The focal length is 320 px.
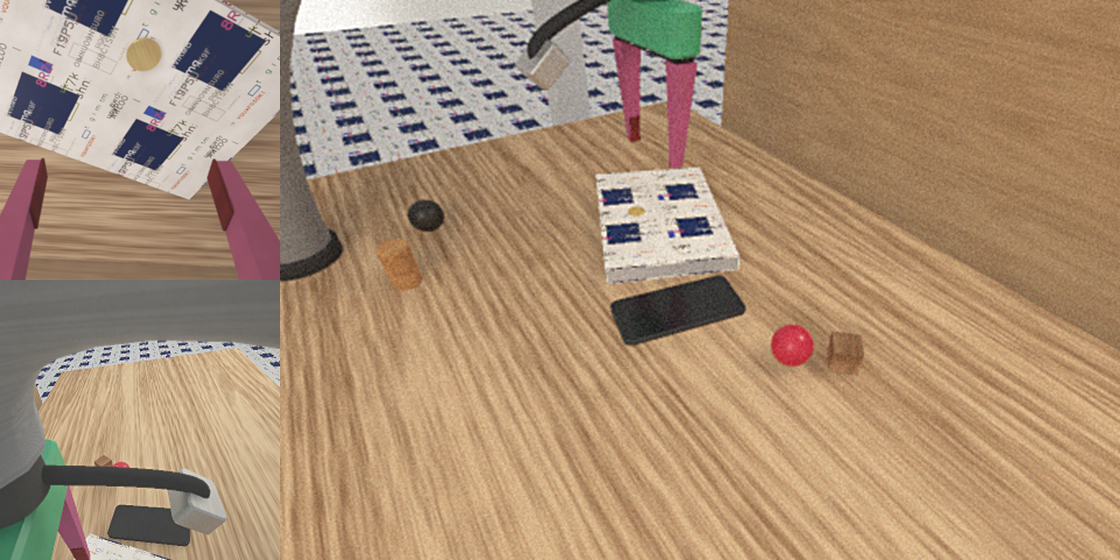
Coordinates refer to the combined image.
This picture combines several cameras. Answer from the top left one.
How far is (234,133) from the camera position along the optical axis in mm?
272

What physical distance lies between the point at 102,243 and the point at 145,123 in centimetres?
21.5

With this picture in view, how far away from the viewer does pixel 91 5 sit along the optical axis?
197 mm

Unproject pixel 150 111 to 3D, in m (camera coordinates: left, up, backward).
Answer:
(-0.008, 0.022, -0.253)

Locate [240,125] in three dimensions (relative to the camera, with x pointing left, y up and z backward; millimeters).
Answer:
(-80, 12, -267)

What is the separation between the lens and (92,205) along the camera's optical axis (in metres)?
0.358

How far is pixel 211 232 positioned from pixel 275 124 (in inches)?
6.55

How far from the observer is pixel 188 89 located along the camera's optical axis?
24.2cm

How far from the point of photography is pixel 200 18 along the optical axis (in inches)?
8.19

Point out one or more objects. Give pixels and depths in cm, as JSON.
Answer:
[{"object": "coin", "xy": [143, 54], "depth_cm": 21.9}, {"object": "book", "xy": [82, 81], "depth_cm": 23.1}]

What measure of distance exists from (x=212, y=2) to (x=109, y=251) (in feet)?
1.082

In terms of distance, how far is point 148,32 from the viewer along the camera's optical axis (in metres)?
0.211

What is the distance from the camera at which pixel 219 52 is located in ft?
0.736

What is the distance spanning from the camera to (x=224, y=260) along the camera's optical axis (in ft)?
1.458

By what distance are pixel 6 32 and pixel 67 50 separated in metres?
0.041
